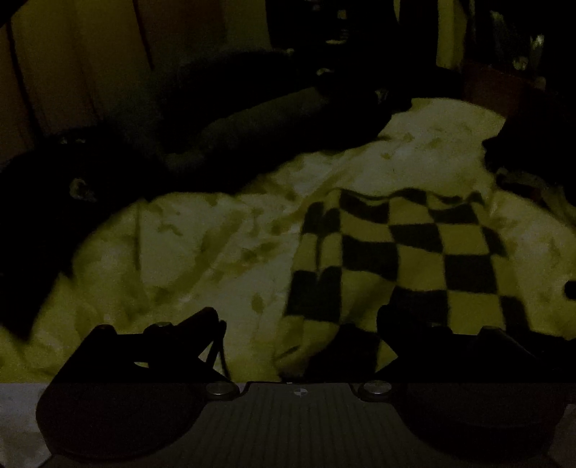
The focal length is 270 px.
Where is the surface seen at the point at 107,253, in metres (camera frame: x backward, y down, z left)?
(-0.275, 0.014, 0.228)

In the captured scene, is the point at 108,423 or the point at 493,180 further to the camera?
the point at 493,180

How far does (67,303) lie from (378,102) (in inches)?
22.44

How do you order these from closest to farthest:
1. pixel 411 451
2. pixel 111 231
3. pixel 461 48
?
1. pixel 411 451
2. pixel 111 231
3. pixel 461 48

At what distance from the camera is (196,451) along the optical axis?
0.124 feet

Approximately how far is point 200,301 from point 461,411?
0.879 ft

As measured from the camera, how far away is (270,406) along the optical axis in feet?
0.18

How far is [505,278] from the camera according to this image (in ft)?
0.61

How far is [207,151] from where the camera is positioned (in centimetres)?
37.4

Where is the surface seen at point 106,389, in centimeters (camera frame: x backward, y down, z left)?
(-5.0, 3.9, 4.9)

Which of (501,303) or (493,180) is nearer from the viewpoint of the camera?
(501,303)

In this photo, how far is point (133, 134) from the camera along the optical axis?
0.38m

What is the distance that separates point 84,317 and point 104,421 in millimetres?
264

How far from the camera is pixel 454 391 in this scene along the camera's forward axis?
52 millimetres

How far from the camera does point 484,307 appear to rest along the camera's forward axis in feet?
0.58

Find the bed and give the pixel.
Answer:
(240, 240)

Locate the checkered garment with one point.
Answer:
(413, 245)

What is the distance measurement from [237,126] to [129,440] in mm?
403

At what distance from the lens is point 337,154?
41.3 cm
